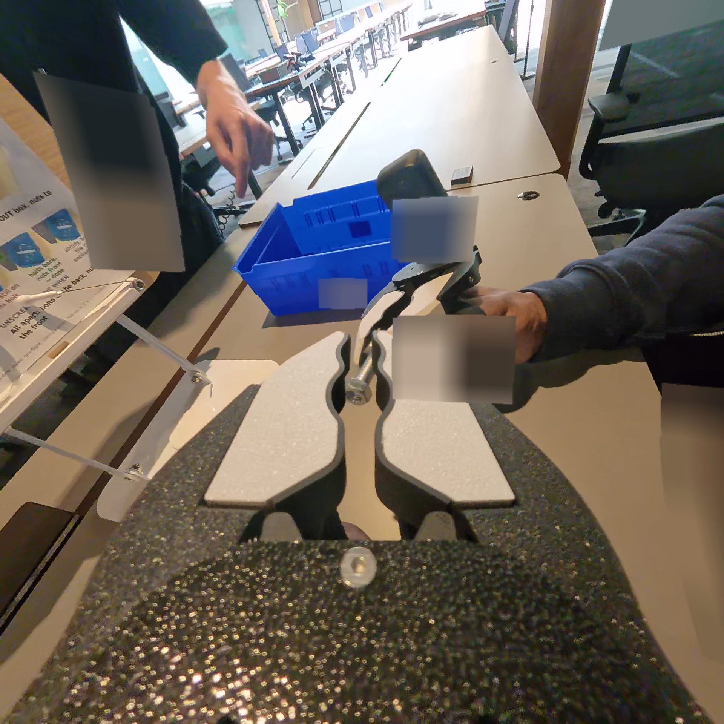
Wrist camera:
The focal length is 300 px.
**Compared to the spot at (629, 370), how much farther from the lens is the spot at (422, 66)?
[A] 1.326 m
[B] 1.963 m**
A

**How far off is the spot at (629, 370) from the spot at (452, 437)?
[A] 0.830 m
[B] 0.207 m
[C] 0.522 m
[D] 0.329 m**
D

**Depth of the spot at (63, 629) from the viewer?
[A] 0.578 m
[B] 1.208 m
[C] 0.277 m
[D] 0.133 m**
C

